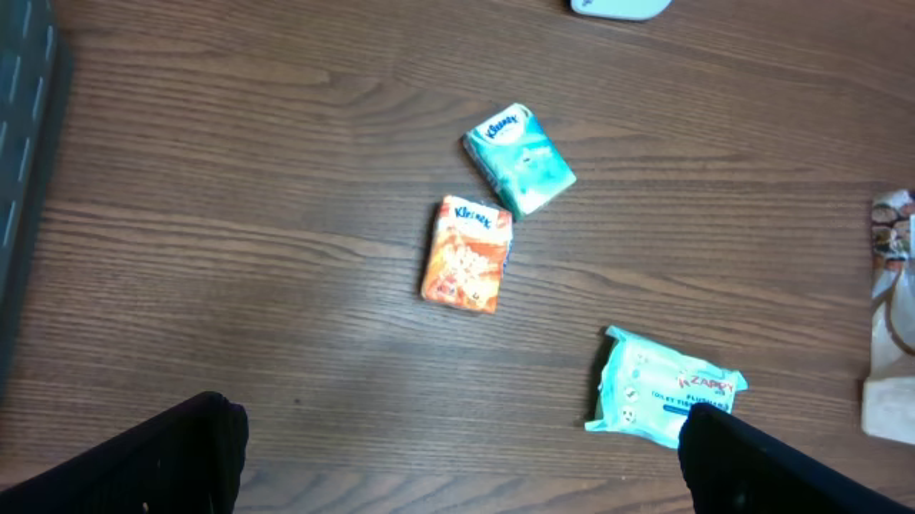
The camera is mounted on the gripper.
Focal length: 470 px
Q1. How wide must the gripper open to fit around the orange packet at (472,237)?
[A] 38 centimeters [B] 10 centimeters [C] 20 centimeters [D] 5 centimeters
A1. D

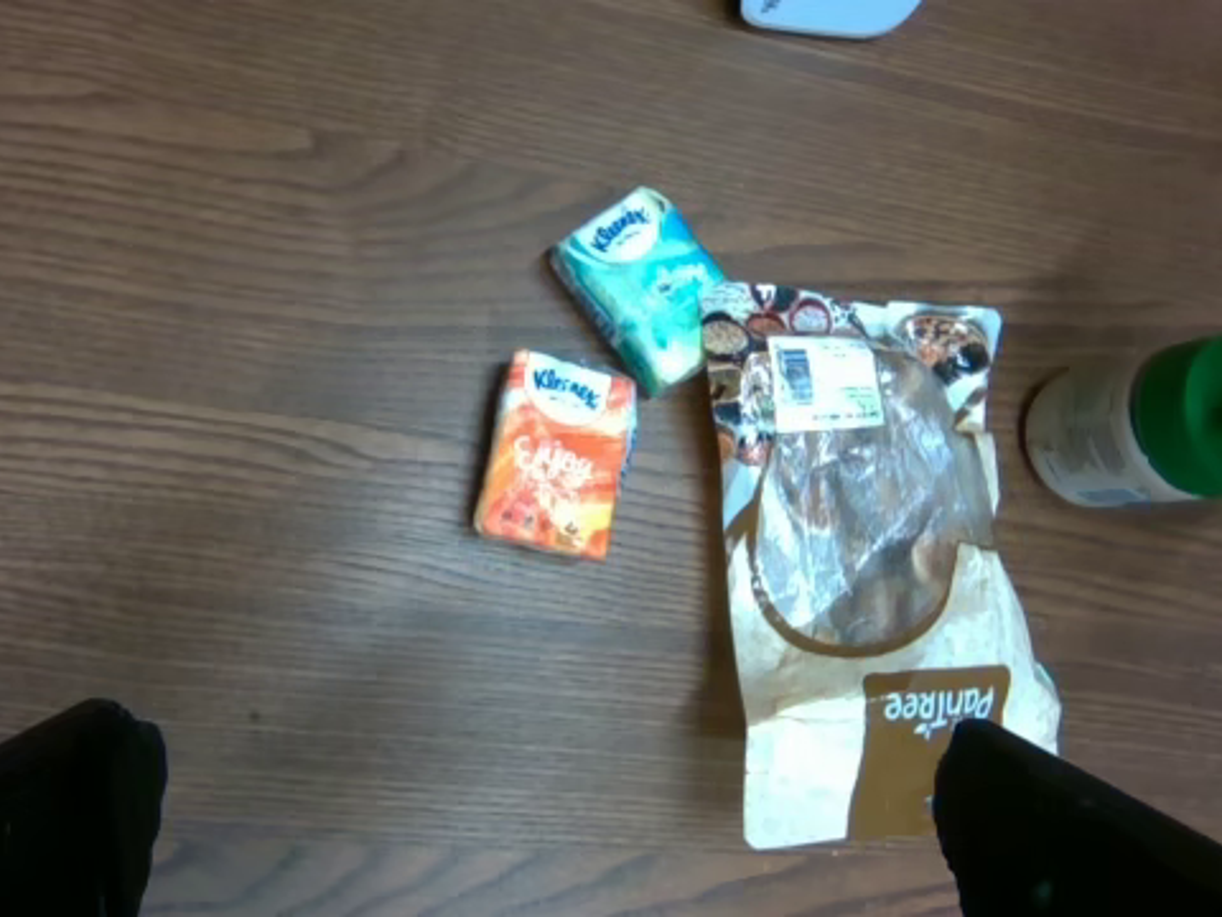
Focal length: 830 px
Q2. How wide must the gripper open to fit around the teal packet at (637,271)?
[A] 2 centimeters [B] 10 centimeters [C] 6 centimeters [D] 3 centimeters
A2. C

